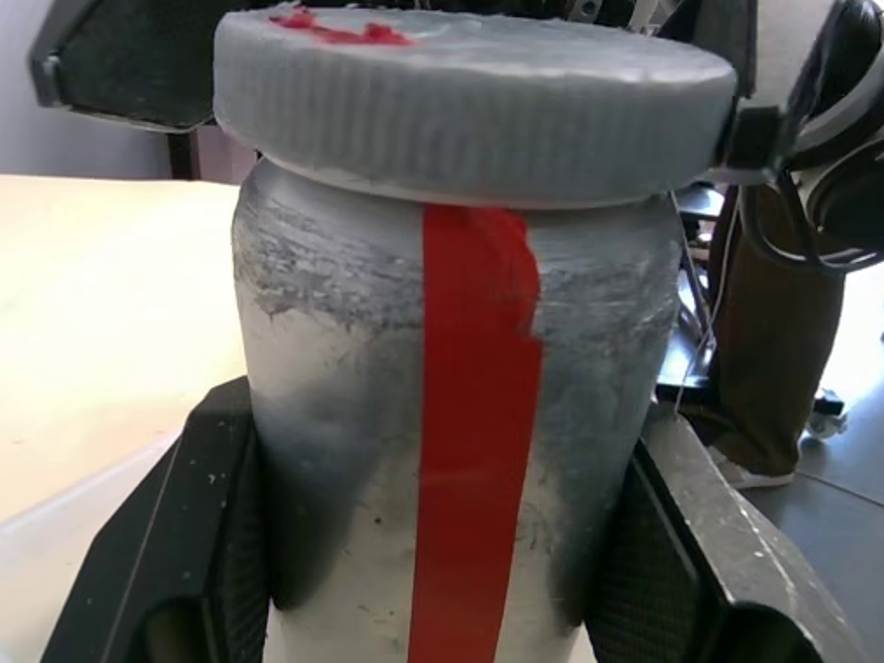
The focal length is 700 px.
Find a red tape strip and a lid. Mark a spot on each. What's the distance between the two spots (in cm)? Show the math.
Red tape strip: at (480, 264), depth ≈ 5.6 cm
Lid: at (471, 110), depth ≈ 5.3 cm
Gap in the image plane ≈ 1.1 cm
Depth gap = 5.6 - 5.3 = 0.3 cm
Straight-line distance = √(gap in the image plane² + depth gap²) = √(1.1² + 0.3²) = 1.1 cm
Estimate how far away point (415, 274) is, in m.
0.057
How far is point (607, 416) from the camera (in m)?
0.064
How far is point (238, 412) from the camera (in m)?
0.077
